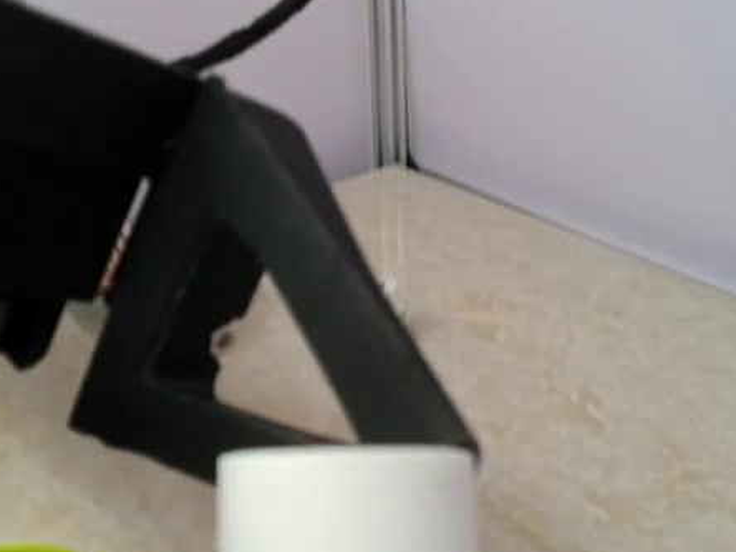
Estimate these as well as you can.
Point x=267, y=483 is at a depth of 8.1 cm.
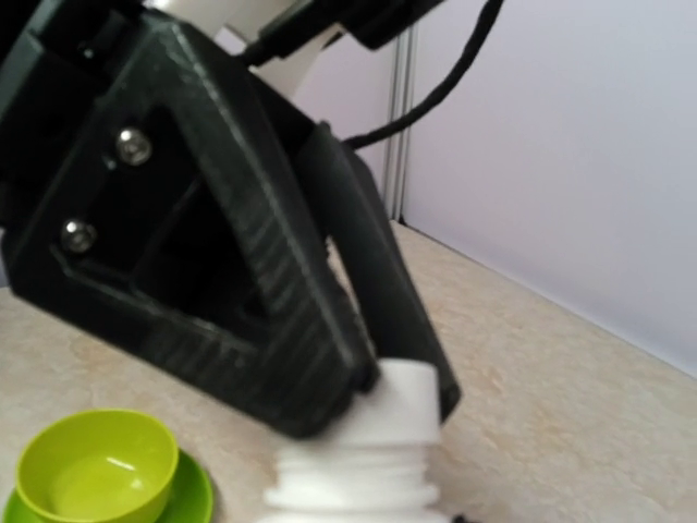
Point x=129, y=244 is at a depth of 11.0 cm.
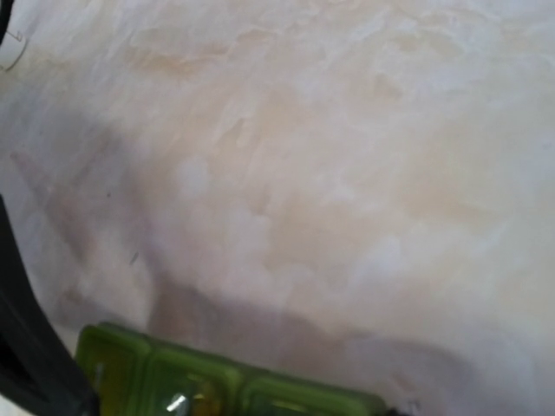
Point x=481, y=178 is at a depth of 10.8 cm.
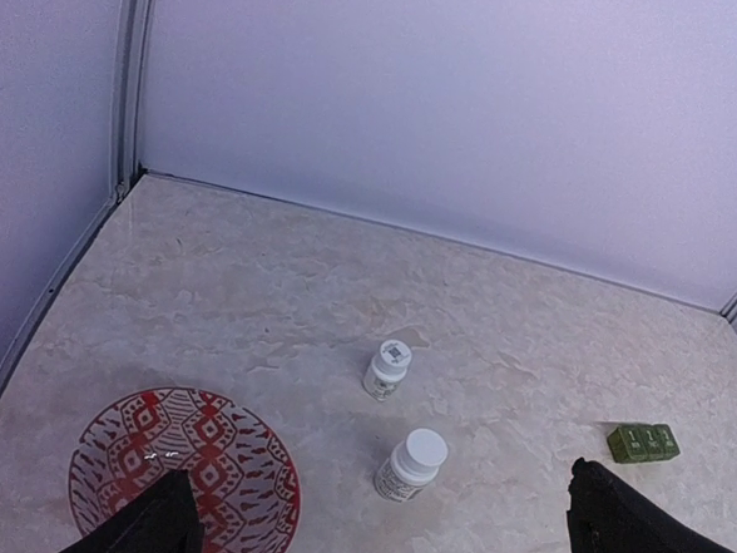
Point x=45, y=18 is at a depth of 25.3 cm.
